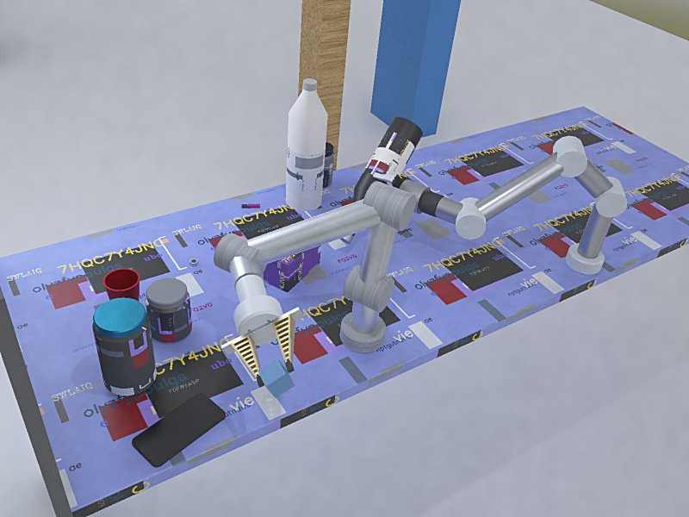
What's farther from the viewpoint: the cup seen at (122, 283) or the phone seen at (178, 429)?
Out of the cup seen at (122, 283) and the phone seen at (178, 429), the one further from the camera is the cup.
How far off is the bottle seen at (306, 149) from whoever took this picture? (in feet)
The camera is separated from the bottle seen at (306, 149) by 4.9 ft.
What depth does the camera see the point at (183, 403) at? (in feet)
From where the picture was taken, the point at (183, 403) is about 3.7 ft away.
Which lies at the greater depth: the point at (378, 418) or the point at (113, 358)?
Between the point at (378, 418) and the point at (113, 358), the more distant from the lens is the point at (378, 418).
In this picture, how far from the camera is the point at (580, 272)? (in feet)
The depth of the point at (580, 272) is 4.9 ft.
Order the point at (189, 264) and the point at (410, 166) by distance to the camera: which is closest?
From the camera's viewpoint, the closer of the point at (189, 264) and the point at (410, 166) is the point at (189, 264).
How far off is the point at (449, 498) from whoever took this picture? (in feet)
The depth of the point at (449, 498) is 6.2 ft.
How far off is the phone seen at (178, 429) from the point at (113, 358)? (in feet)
The distance separating the point at (113, 358) and the phone seen at (178, 429) is roughly 0.5 ft.
